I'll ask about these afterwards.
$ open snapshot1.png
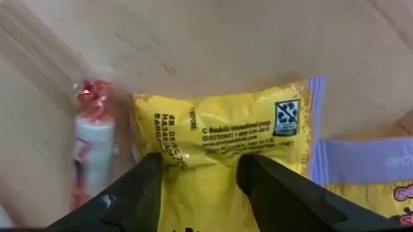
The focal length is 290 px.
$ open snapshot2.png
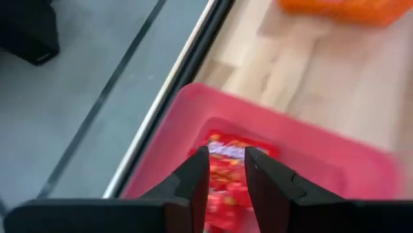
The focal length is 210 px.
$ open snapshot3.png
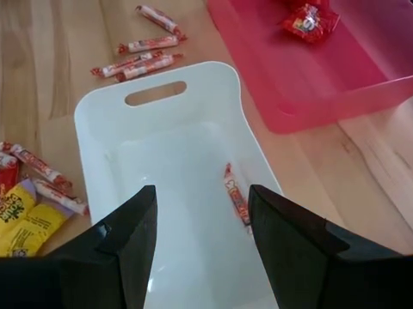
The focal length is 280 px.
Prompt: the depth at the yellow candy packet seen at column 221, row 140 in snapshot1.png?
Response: 9.7 cm.

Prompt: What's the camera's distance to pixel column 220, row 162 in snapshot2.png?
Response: 21.6 cm.

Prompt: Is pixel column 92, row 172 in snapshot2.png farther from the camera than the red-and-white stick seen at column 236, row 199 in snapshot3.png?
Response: Yes.

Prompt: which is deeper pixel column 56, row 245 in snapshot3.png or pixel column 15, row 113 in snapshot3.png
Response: Pixel column 15, row 113 in snapshot3.png.

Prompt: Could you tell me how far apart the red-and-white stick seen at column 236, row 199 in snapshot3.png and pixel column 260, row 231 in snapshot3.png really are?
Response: 16.2 cm.

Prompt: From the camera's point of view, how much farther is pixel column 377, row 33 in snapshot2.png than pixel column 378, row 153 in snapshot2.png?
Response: 3.6 cm.

